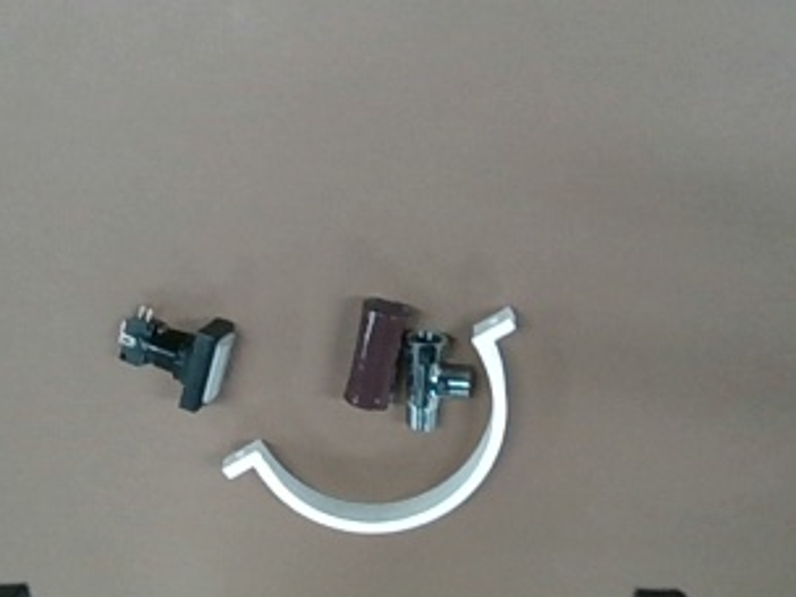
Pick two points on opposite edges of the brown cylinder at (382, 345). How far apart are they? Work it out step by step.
Real size ~ 6.3 cm
Edges: (369, 408), (391, 303)
Size in pixels = sqrt((391 - 369)**2 + (408 - 303)**2) = 107 px
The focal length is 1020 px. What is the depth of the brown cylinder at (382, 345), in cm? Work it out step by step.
Depth = focal length * real size / size in pixels = 1020 * 6.3 / 107 = 60.1 cm
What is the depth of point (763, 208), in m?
0.59
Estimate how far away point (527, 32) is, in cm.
56.6
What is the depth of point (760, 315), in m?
0.60
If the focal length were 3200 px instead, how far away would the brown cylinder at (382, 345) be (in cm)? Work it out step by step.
Depth = focal length * real size / size in pixels = 3200 * 6.3 / 107 = 188.4 cm
